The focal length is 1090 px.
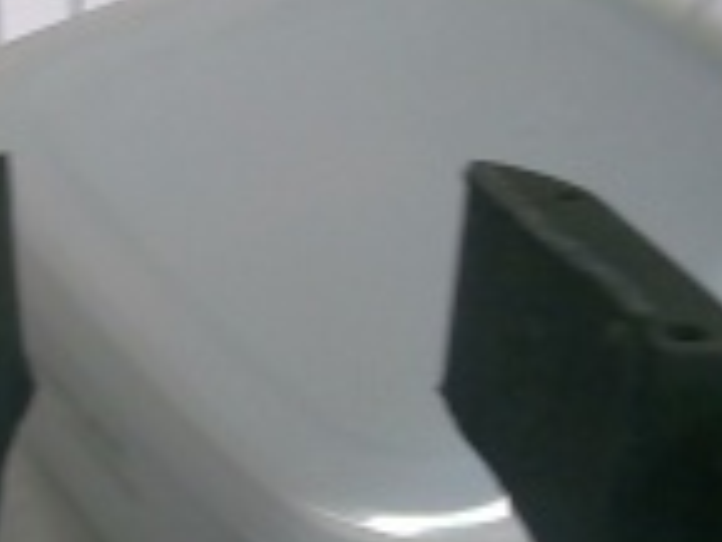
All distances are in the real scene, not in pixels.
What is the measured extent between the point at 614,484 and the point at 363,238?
16.3cm

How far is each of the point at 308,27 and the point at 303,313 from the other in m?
0.110

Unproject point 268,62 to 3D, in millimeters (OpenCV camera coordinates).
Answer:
(-25, -55, 290)

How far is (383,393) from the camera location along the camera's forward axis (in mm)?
216

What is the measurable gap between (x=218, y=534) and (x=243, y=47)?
14.9cm

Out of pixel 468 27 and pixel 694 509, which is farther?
pixel 468 27

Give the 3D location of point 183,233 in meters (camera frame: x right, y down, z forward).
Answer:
(-0.040, -0.008, 0.237)

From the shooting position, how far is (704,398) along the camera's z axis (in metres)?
0.083

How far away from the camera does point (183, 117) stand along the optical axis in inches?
10.51

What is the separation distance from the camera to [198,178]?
25.1cm

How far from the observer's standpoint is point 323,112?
0.907 feet

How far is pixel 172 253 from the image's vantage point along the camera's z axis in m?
0.232

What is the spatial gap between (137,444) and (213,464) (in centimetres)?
1.4

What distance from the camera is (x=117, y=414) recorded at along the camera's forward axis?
19.9cm

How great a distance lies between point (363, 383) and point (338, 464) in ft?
0.065

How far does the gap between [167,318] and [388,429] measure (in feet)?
0.160

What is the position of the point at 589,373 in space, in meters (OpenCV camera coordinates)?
(0.017, 0.008, 0.090)

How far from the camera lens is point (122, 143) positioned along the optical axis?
257mm

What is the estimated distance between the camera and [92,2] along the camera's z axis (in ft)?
1.025
